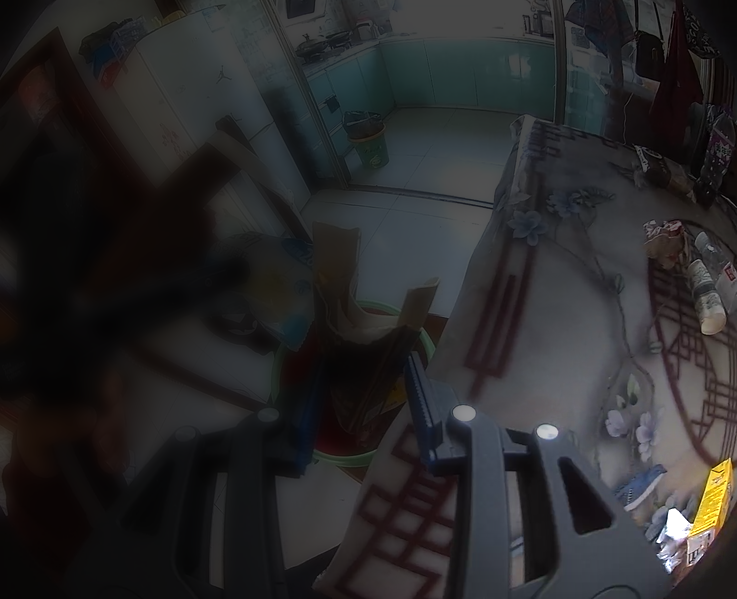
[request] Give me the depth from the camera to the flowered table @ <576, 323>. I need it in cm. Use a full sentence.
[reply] The distance from the camera to the flowered table @ <576, 323> comes out to 24.6 centimeters.
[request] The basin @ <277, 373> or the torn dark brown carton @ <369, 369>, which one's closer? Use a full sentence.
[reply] Between the torn dark brown carton @ <369, 369> and the basin @ <277, 373>, the one closer to the camera is the torn dark brown carton.
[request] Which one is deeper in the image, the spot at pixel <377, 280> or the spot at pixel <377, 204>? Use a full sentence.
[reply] Out of the spot at pixel <377, 204> and the spot at pixel <377, 280>, the one further from the camera is the spot at pixel <377, 204>.
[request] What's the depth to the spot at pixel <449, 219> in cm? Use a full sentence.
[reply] The spot at pixel <449, 219> has a depth from the camera of 139.2 centimeters.
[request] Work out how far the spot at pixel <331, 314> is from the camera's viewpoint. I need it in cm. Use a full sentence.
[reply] The photo places the spot at pixel <331, 314> at a depth of 10.4 centimeters.
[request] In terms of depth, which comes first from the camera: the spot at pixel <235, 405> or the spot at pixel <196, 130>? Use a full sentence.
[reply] For the spot at pixel <235, 405> versus the spot at pixel <196, 130>, closer to the camera is the spot at pixel <235, 405>.
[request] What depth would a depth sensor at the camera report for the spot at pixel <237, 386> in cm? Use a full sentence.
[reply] The spot at pixel <237, 386> has a depth from the camera of 117.3 centimeters.
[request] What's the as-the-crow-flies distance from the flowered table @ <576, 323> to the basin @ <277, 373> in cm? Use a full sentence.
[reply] From the flowered table @ <576, 323> to the basin @ <277, 373> it is 40.6 centimeters.
